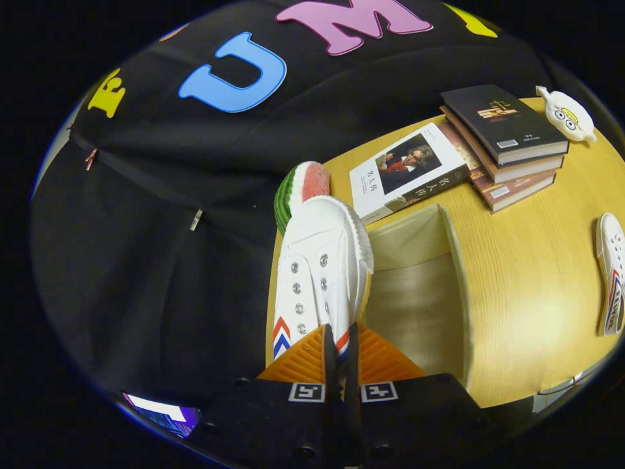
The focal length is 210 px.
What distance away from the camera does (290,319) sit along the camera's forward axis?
15.5cm

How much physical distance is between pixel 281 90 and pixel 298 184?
40.2cm

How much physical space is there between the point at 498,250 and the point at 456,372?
250 millimetres

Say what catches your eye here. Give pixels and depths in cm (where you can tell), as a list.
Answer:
- desk (525, 273): 20.4 cm
- white shoe (320, 260): 15.1 cm
- book (406, 171): 39.6 cm
- watermelon-slice toy (302, 185): 53.7 cm
- small plush (566, 115)
- open storage box (421, 292): 33.3 cm

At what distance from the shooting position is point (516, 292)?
206 millimetres

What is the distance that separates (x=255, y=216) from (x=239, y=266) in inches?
12.23

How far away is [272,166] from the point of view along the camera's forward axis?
833 mm

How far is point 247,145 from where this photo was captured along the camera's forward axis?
74.1 cm

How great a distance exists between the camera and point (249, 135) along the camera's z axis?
0.71m

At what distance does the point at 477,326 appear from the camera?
23.3cm

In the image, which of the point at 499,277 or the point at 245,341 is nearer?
the point at 499,277

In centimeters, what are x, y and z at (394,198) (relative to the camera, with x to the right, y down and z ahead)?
(16.3, -8.4, 40.0)

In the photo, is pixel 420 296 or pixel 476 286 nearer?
pixel 476 286

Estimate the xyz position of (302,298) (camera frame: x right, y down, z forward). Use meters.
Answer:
(-0.009, 0.054, 0.152)

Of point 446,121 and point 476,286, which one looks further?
point 446,121

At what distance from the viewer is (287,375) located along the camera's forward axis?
0.08 meters

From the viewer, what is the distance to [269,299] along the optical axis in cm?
69.1

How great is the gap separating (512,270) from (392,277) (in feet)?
0.76
